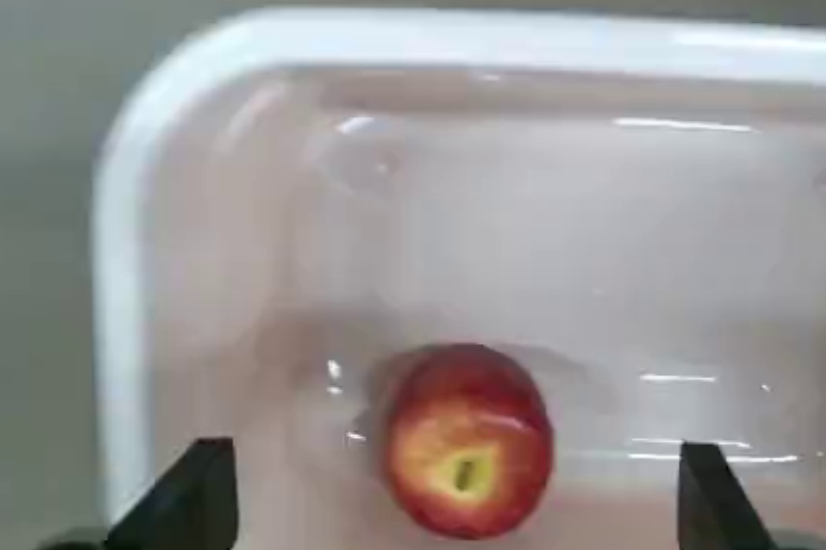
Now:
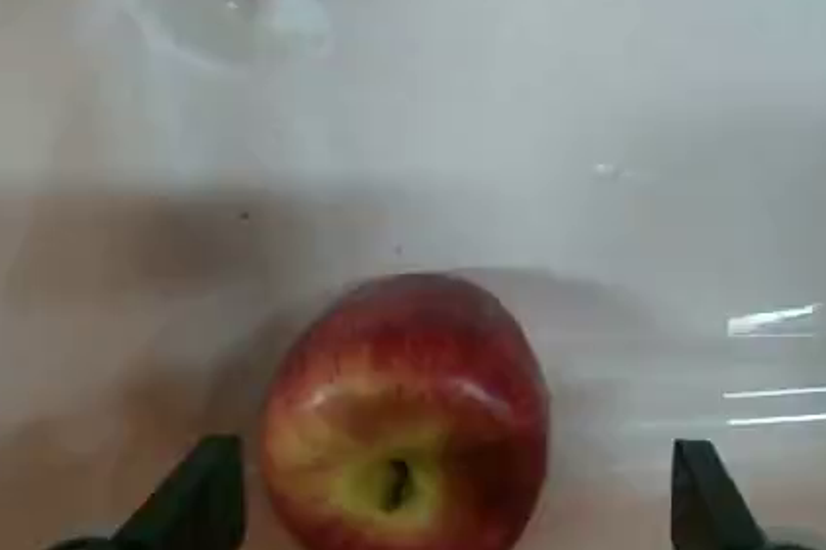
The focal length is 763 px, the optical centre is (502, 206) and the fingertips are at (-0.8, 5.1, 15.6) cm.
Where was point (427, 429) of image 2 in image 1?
[490, 445]
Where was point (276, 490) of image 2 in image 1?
[395, 475]
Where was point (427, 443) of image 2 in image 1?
[489, 453]
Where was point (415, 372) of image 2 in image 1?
[487, 411]
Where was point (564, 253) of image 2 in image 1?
[560, 339]
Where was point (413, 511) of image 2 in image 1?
[476, 492]
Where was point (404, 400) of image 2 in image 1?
[479, 427]
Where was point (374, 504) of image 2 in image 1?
[453, 486]
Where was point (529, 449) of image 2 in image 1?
[543, 460]
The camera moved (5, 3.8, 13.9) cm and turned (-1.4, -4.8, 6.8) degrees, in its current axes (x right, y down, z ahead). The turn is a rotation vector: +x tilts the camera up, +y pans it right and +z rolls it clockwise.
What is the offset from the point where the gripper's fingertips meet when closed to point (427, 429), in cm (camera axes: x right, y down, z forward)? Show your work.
Match in image 1: (490, 445)
Lens distortion: small
With the camera's turn undone = (490, 445) rotated by (1.4, 4.8, -6.8) degrees = (581, 422)
Shift in x = 581 - 427 = 154 px
Pixels from centre = 581 - 502 = 79 px
Depth = (focal length × move right - pixels from centre × move ahead) / shift = (763 × 5 - 79 × 13.9) / 154 = (3815 - 1098.1) / 154 = 2716.9 / 154 = 17.6 cm
Right of the camera = (x - centre x) × depth / focal length = (427 - 502) × 17.6 / 763 = -1.7 cm
Down from the camera = (y - centre y) × depth / focal length = (429 - 206) × 17.6 / 763 = 5.1 cm
From the fingertips = (right, down, depth) - fingertips = (-1.7, 5.1, 17.6) - (-0.8, 5.1, 15.6) = (-0.9, 0.0, 2.0) cm
Would the fingertips close on that exact spot? no
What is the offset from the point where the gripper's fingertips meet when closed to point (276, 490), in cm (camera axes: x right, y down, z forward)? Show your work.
Match in image 1: (395, 475)
Lens distortion: small
With the camera's turn undone = (395, 475) rotated by (1.4, 4.8, -6.8) degrees = (491, 459)
Shift in x = 491 - 276 = 215 px
Pixels from centre = 491 - 502 = -11 px
Depth = (focal length × move right - pixels from centre × move ahead) / shift = (763 × 5 - (-11) × 13.9) / 215 = (3815 - (-152.9)) / 215 = 3967.9 / 215 = 18.5 cm
Right of the camera = (x - centre x) × depth / focal length = (276 - 502) × 18.5 / 763 = -5.5 cm
Down from the camera = (y - centre y) × depth / focal length = (490 - 206) × 18.5 / 763 = 6.9 cm
From the fingertips = (right, down, depth) - fingertips = (-5.5, 6.9, 18.5) - (-0.8, 5.1, 15.6) = (-4.7, 1.8, 2.9) cm
Would the fingertips close on that exact spot? no
